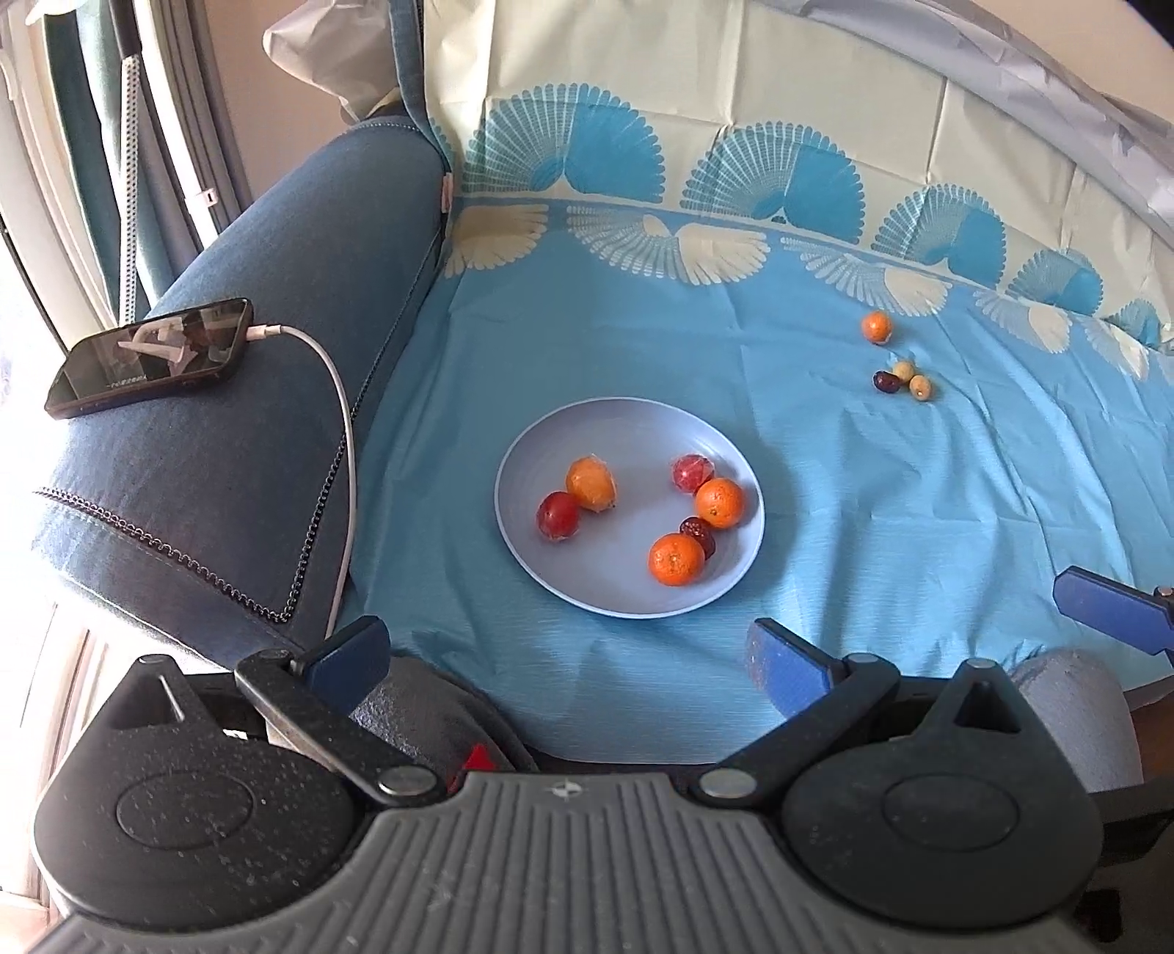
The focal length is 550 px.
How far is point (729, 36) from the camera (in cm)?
48.7
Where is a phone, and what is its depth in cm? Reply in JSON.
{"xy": [148, 359], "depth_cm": 26.4}
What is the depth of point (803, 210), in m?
0.645
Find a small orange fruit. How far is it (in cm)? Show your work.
Pixel: (719, 501)
Opposite edges: (719, 478), (719, 528)
Size in the image = 528 - 478 = 50 px
Physical size ≈ 3.7 cm
Depth = focal length · physical size / size in the image = 550 · 3.7 / 50 = 40.7 cm
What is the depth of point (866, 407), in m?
0.494
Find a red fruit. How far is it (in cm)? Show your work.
Pixel: (556, 518)
Opposite edges: (557, 491), (557, 540)
Size in the image = 540 - 491 = 49 px
Physical size ≈ 3.4 cm
Depth = focal length · physical size / size in the image = 550 · 3.4 / 49 = 38.2 cm
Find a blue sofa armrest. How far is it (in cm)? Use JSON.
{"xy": [197, 511], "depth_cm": 24.5}
